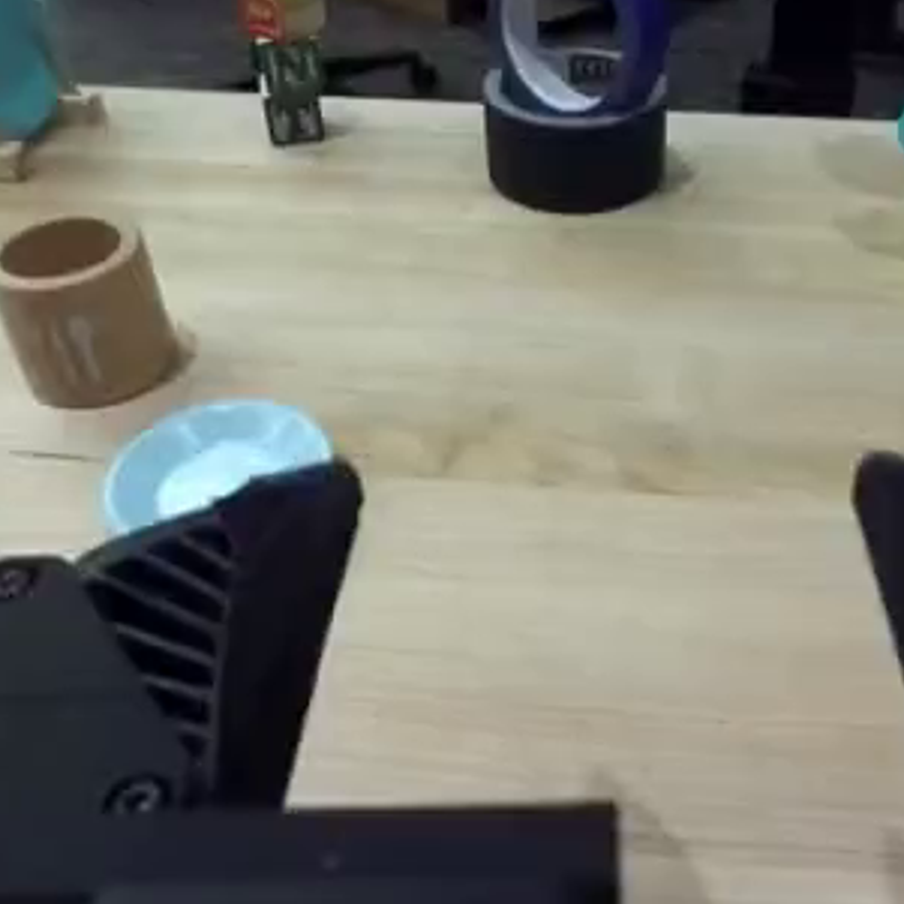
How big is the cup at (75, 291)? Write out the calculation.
Physical size ~ 7.7 cm
Edge pixels: (51, 221), (115, 403)
Size in the image = sqrt((115 - 51)**2 + (403 - 221)**2) = 193 px
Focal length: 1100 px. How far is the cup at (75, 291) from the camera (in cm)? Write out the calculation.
Depth = focal length * physical size / size in the image = 1100 * 7.7 / 193 = 43.9 cm
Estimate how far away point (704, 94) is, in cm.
253.6
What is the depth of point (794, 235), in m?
0.540
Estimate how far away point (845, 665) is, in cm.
34.5
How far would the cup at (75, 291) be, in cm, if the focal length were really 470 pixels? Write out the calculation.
Depth = focal length * physical size / size in the image = 470 * 7.7 / 193 = 18.8 cm
